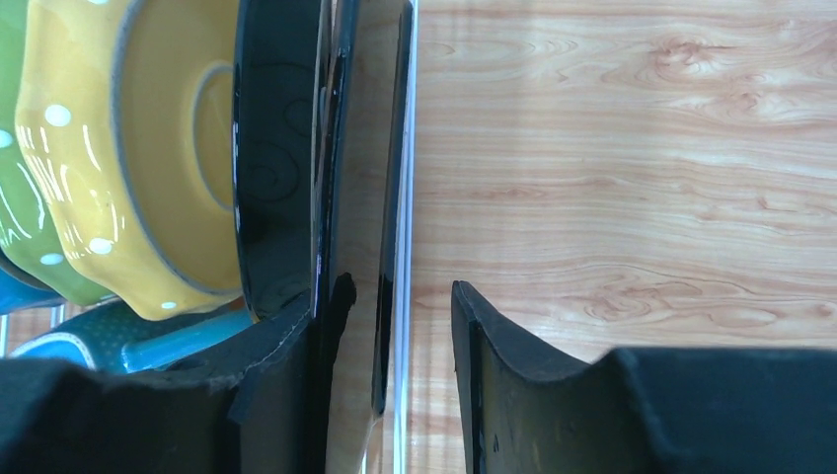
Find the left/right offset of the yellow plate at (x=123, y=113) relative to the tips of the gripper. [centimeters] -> Left: 10.3cm
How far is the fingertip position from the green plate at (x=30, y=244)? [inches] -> Approximately 5.9in
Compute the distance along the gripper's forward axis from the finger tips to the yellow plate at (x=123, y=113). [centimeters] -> Approximately 5.4cm
